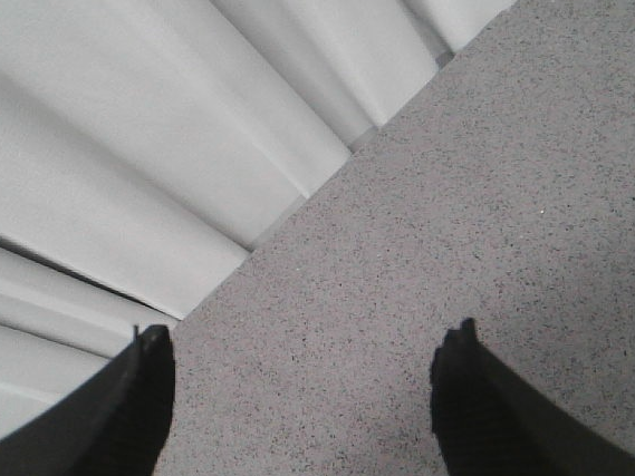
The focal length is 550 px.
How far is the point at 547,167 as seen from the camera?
0.483 metres

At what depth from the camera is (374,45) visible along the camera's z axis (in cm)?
51.7

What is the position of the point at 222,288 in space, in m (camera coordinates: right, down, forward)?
(-0.103, 0.054, 0.597)

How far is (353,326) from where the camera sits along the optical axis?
0.503 metres

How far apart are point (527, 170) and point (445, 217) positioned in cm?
8.1

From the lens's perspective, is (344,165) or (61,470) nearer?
(61,470)

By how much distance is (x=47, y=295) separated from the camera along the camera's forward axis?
1.605ft

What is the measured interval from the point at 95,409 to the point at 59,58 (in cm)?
40.9

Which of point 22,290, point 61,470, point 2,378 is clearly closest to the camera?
point 61,470

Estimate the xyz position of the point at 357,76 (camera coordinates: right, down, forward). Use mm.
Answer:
(39, -157, 527)

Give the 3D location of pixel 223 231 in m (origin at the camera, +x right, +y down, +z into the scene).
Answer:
(-0.102, -0.007, 0.597)

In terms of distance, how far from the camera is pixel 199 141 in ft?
1.659

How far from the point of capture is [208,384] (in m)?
0.550

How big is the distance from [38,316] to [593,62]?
56.1cm

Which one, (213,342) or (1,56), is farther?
(213,342)

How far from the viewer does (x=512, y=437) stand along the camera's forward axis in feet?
0.267

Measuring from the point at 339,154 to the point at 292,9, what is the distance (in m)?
0.168

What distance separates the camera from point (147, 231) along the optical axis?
1.661 feet

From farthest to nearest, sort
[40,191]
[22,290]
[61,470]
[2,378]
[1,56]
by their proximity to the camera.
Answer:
[2,378] → [22,290] → [40,191] → [1,56] → [61,470]

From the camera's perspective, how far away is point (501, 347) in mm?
435

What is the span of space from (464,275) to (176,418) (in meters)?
0.310

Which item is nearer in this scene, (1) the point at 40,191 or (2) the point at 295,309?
(1) the point at 40,191
